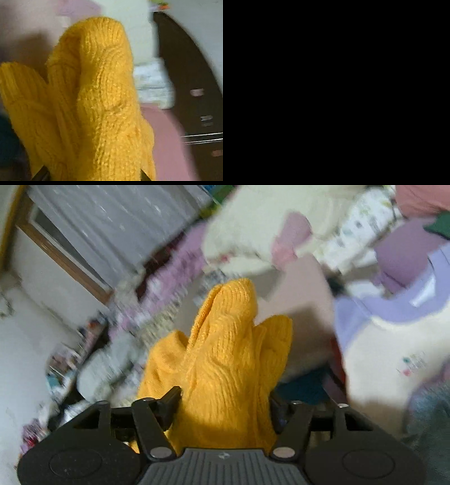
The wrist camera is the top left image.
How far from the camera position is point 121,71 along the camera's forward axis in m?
0.133

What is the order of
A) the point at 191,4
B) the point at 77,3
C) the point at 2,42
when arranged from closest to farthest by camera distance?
the point at 2,42, the point at 77,3, the point at 191,4

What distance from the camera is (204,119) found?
0.966 m

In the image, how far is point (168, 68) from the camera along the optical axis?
1098 mm

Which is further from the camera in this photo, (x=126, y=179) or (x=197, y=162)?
(x=197, y=162)

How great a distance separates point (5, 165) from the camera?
0.281 m

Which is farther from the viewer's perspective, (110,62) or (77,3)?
(77,3)

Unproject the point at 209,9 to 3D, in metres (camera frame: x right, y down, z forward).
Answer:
(0.581, -0.486, 1.396)

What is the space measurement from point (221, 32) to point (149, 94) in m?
0.695

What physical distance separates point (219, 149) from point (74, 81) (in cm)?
90.2

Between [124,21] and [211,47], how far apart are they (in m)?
0.710

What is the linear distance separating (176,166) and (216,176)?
0.661 ft

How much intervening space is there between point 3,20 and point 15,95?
0.235ft

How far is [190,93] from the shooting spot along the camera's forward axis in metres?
1.032

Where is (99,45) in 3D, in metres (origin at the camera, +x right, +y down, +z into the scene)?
(-0.006, -0.024, 0.135)

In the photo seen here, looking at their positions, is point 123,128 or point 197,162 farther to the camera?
point 197,162

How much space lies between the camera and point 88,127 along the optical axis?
11.5 cm

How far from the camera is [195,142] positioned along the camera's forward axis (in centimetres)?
90.3

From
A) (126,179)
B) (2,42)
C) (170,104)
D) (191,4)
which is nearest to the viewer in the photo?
(126,179)

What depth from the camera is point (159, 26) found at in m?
1.258

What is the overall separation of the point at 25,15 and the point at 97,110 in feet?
0.369

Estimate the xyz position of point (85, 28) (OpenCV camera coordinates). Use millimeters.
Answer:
(-14, -34, 138)

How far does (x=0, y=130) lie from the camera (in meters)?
0.285
